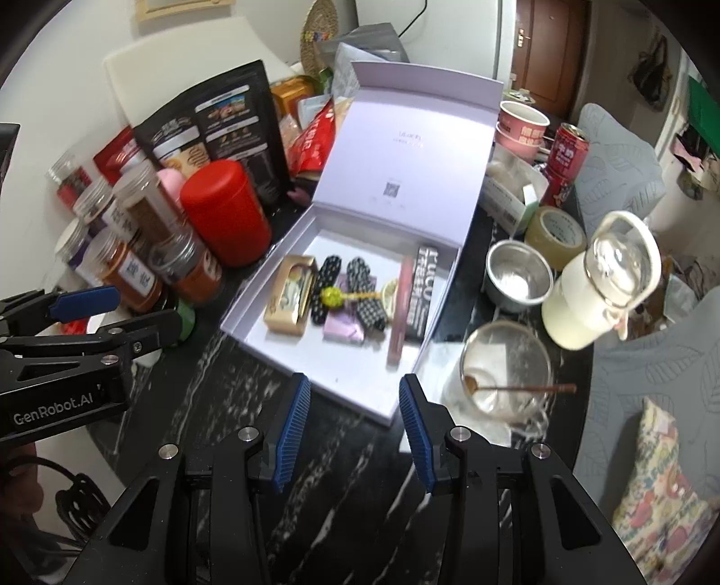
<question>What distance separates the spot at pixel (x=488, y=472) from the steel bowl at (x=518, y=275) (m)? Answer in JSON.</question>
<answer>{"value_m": 0.362}</answer>
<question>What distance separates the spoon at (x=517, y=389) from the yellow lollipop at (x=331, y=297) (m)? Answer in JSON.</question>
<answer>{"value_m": 0.224}</answer>
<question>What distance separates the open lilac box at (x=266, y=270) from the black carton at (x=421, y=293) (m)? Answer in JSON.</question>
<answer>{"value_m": 0.200}</answer>
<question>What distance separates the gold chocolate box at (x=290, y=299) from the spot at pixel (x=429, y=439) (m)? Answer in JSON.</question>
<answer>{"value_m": 0.278}</answer>
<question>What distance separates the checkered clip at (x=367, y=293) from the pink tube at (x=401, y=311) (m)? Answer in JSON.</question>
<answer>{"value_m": 0.044}</answer>
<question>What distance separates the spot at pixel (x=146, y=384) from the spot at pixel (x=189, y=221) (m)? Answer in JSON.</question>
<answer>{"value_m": 0.262}</answer>
